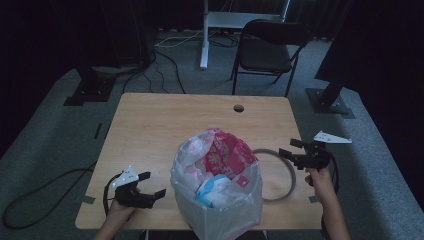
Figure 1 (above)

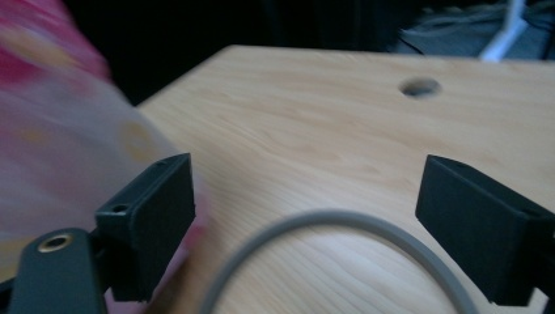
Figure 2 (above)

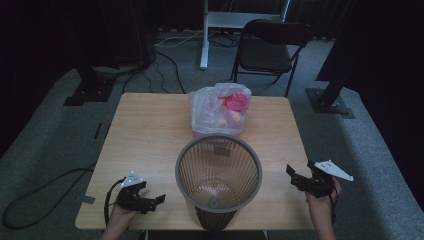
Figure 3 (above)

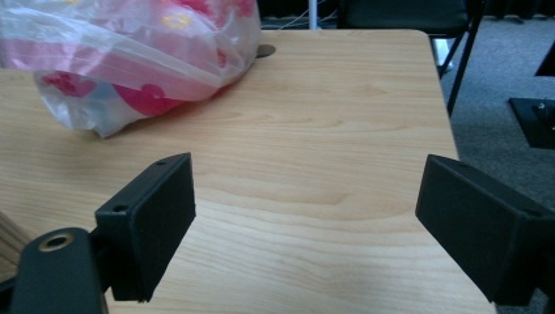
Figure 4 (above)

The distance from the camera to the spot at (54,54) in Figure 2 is 176 millimeters.
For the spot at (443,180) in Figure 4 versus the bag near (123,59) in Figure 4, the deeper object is the bag near (123,59) in Figure 4.
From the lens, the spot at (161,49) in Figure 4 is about 277 millimeters away.
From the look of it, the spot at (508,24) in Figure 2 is 1405 millimeters from the camera.
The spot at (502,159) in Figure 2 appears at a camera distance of 272 millimeters.
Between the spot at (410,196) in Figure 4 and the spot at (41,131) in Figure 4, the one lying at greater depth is the spot at (41,131) in Figure 4.
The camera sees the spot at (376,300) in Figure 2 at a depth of 217 millimeters.
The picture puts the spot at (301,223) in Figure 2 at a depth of 290 millimeters.
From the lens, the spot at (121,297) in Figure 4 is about 69 millimeters away.
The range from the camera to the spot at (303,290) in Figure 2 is 240 millimeters.
